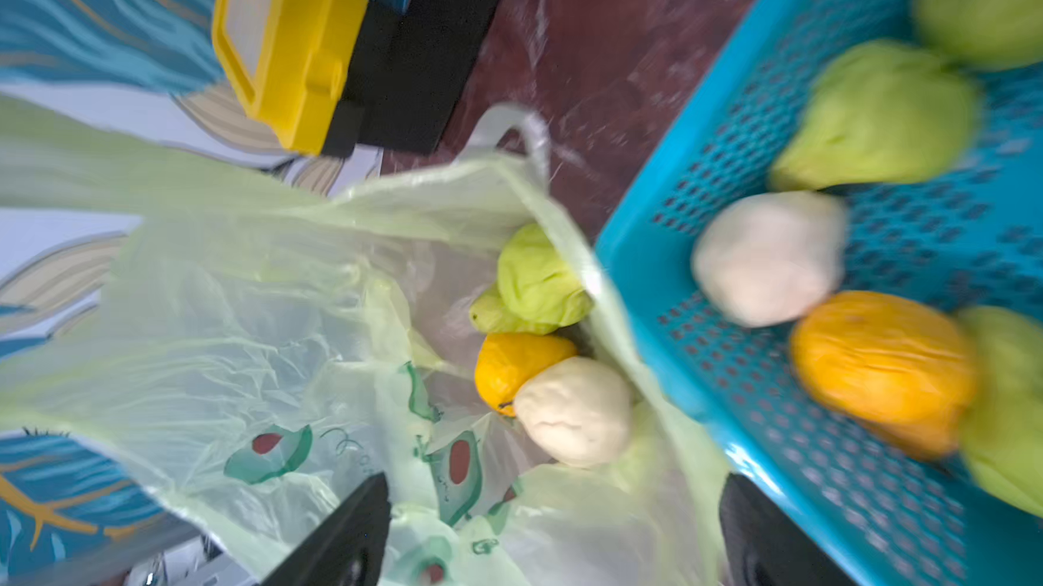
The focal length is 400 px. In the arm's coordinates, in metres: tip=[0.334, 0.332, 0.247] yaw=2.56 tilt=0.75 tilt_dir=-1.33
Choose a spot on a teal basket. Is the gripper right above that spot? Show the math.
Teal basket: at (1007, 234)
Where the gripper would land: (694, 384)
Error right in the image ≈ 0.133 m
Error up in the image ≈ 0.072 m
Image right, in the arm's axes = (cos(yaw), sin(yaw)) = (cos(2.56), sin(2.56)) = (-0.836, 0.549)
Image up, in the arm's axes = (-sin(yaw), cos(yaw)) = (-0.549, -0.836)
Move = error right * image right + error up * image up = 0.133 * (-0.836, 0.549) + 0.072 * (-0.549, -0.836) = (-0.151, 0.013) m
Goal = tip + move = (0.334, 0.332) + (-0.151, 0.013) = (0.183, 0.345) m
Distance to move = sqrt((-0.151)^2 + 0.013^2) = 0.152 m
Lined up (within 0.02 m)? 0.152 >= 0.02, so no
